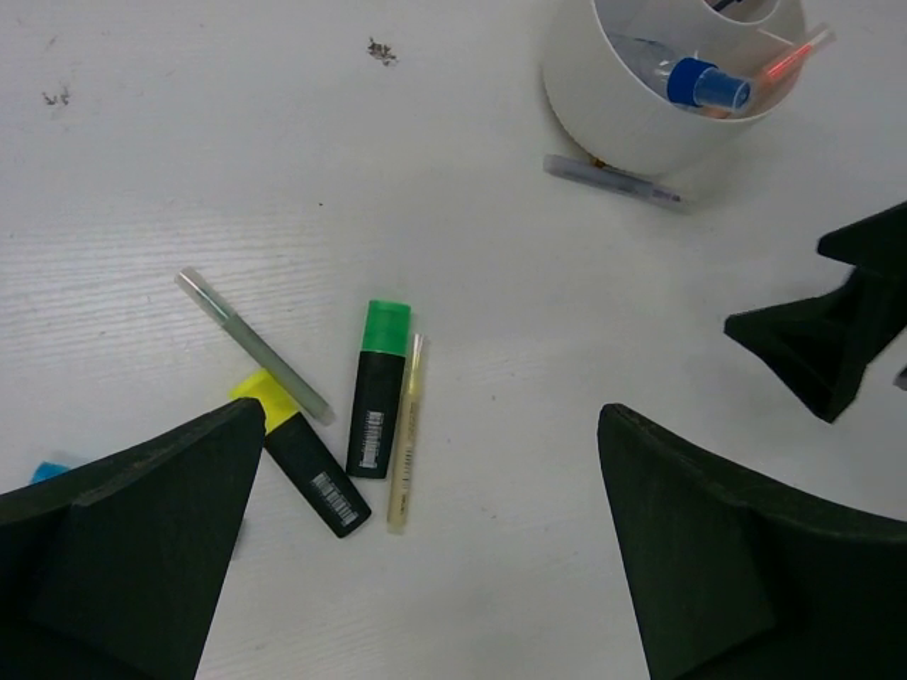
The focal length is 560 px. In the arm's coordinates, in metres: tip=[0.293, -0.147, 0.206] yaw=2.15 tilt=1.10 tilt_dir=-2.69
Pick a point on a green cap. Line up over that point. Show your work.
Green cap: at (386, 336)
Going straight down, the gripper lands at: (360, 438)
Gap right in the picture ≈ 0.011 m
Gap up in the picture ≈ 0.059 m
Picture right, in the arm's axes = (cos(yaw), sin(yaw)) = (cos(2.15), sin(2.15)) = (-0.547, 0.837)
Picture up, in the arm's axes = (-sin(yaw), cos(yaw)) = (-0.837, -0.547)
Move = gap right × picture right + gap up × picture up = 0.011 × (-0.547, 0.837) + 0.059 × (-0.837, -0.547) = (-0.055, -0.023) m
New position = tip + move = (0.293, -0.147) + (-0.055, -0.023) = (0.238, -0.170) m
Length of the move = √((-0.055)² + (-0.023)²) = 0.060 m
Lined up to begin with (within 0.02 m)? 0.060 ≥ 0.02, so no
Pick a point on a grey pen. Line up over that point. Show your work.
Grey pen: at (190, 279)
Going straight down, the gripper lands at: (360, 438)
Gap right in the picture ≈ -0.102 m
Gap up in the picture ≈ 0.089 m
Picture right, in the arm's axes = (cos(yaw), sin(yaw)) = (cos(2.15), sin(2.15)) = (-0.547, 0.837)
Picture up, in the arm's axes = (-sin(yaw), cos(yaw)) = (-0.837, -0.547)
Move = gap right × picture right + gap up × picture up = -0.102 × (-0.547, 0.837) + 0.089 × (-0.837, -0.547) = (-0.019, -0.134) m
New position = tip + move = (0.293, -0.147) + (-0.019, -0.134) = (0.274, -0.281) m
Length of the move = √((-0.019)² + (-0.134)²) = 0.135 m
Lined up to begin with (within 0.02 m)? 0.135 ≥ 0.02, so no
